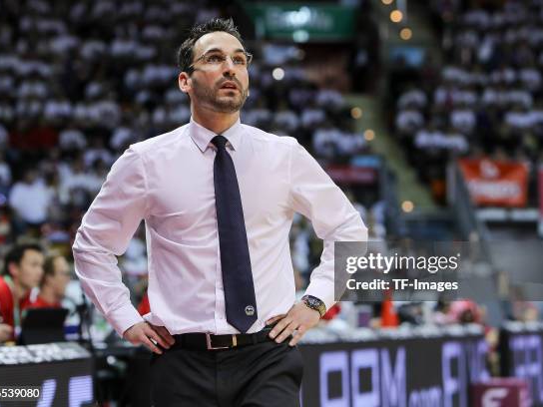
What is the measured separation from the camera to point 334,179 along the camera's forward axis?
3878cm

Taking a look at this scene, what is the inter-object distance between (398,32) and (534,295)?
4543 cm

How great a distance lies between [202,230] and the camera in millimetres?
8556

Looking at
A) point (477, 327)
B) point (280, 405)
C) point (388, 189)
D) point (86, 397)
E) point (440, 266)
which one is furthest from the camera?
point (388, 189)

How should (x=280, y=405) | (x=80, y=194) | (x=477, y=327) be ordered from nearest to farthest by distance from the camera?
(x=280, y=405) < (x=477, y=327) < (x=80, y=194)

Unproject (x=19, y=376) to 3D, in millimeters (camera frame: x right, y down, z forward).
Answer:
(-1296, 891, 11669)

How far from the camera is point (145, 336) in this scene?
8.50 meters

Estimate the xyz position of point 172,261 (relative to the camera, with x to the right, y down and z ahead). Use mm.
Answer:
(-375, 221, 8572)

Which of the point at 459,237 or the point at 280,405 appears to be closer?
the point at 280,405

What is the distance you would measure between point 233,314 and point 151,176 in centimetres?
69

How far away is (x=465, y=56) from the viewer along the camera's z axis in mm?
53765

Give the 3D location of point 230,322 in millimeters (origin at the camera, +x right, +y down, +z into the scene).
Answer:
(-152, 437, 8313)

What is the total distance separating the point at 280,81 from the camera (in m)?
46.9

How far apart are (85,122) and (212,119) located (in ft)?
103

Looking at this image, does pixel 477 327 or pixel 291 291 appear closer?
pixel 291 291

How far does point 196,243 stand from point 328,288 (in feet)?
2.44

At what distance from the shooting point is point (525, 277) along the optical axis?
38.7 feet

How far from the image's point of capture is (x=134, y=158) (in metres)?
8.69

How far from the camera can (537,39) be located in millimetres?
55009

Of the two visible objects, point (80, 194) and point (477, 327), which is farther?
point (80, 194)

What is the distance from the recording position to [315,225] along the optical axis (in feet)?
29.9

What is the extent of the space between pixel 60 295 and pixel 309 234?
17.4 m

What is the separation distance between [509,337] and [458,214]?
55.3ft
